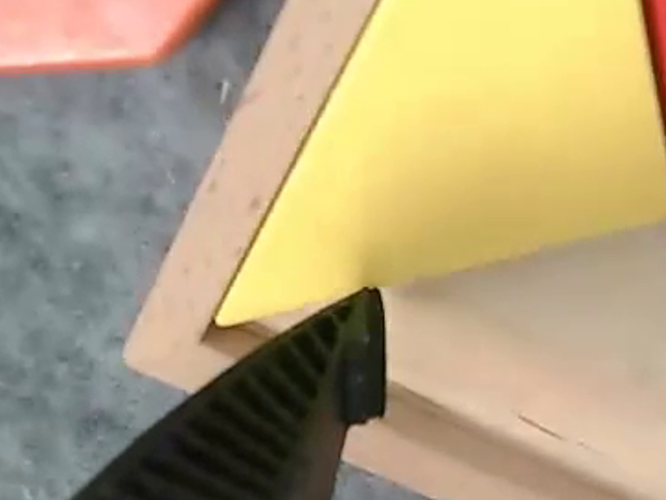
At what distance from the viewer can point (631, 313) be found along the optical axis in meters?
0.132

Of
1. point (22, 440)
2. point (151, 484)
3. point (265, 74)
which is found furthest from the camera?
point (22, 440)

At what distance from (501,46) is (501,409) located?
0.219 ft

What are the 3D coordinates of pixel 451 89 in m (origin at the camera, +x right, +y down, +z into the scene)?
(0.016, -0.022, 0.111)

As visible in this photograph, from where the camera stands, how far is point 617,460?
14.8 centimetres

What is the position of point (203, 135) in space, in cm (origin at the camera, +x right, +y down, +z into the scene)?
(-1.9, -1.7, 12.6)

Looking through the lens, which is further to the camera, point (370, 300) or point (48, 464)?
point (48, 464)

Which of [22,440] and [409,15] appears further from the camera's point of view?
[22,440]

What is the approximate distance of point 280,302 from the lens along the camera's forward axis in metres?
0.132

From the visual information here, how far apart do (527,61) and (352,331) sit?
0.144 feet

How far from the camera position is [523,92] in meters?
0.110

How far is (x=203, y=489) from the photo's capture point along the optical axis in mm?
92

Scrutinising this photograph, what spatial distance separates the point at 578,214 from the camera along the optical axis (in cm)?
11.7

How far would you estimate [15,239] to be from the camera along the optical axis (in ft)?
0.456

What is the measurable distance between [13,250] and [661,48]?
0.103m

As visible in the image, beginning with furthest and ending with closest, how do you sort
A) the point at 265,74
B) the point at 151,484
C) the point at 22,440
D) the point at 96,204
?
the point at 22,440 → the point at 96,204 → the point at 265,74 → the point at 151,484

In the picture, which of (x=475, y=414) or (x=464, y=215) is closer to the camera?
(x=464, y=215)

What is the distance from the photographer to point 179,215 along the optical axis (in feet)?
0.438

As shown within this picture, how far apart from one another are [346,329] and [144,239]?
0.040m

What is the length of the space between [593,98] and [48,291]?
0.092m

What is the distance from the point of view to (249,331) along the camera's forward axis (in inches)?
5.59

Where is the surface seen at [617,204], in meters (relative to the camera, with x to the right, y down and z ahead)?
(0.041, -0.006, 0.116)

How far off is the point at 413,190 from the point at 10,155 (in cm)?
6.1
